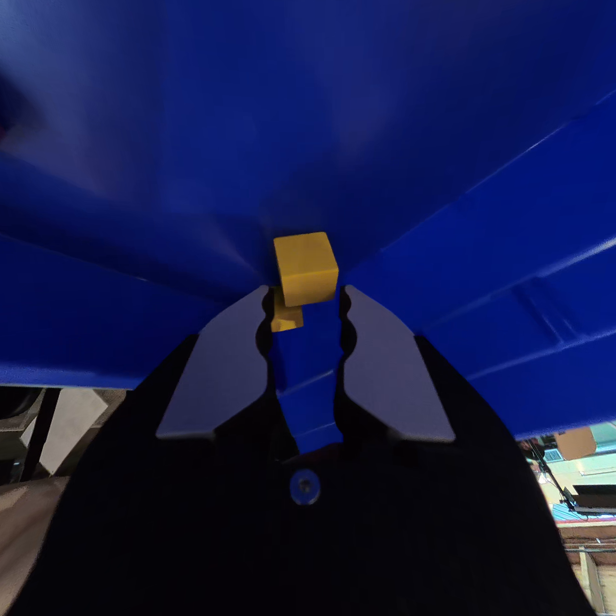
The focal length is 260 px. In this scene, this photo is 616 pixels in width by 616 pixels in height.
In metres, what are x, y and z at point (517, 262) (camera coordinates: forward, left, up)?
(0.104, -0.084, 0.018)

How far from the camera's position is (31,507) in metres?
0.225

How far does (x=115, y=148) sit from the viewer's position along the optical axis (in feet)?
0.263

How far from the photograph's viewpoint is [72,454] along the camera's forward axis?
154.6cm

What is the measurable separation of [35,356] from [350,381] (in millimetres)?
107

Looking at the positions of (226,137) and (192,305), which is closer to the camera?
(226,137)

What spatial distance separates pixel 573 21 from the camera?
0.076 m

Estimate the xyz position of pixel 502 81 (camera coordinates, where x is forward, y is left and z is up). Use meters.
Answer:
(0.085, -0.064, 0.075)

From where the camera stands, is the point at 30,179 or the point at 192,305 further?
the point at 192,305

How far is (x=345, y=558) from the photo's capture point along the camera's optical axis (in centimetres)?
4.1

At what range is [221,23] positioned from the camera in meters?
0.063

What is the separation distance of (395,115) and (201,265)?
0.103 metres

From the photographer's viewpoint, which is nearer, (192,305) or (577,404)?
(577,404)

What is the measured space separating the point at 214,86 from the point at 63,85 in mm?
37

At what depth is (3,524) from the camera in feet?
0.686

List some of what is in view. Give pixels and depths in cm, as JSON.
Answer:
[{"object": "blue box", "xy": [300, 116], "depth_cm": 8.3}, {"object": "yellow cube", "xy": [305, 266], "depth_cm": 11.4}]

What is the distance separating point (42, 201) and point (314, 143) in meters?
0.096

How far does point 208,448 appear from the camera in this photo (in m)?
0.062
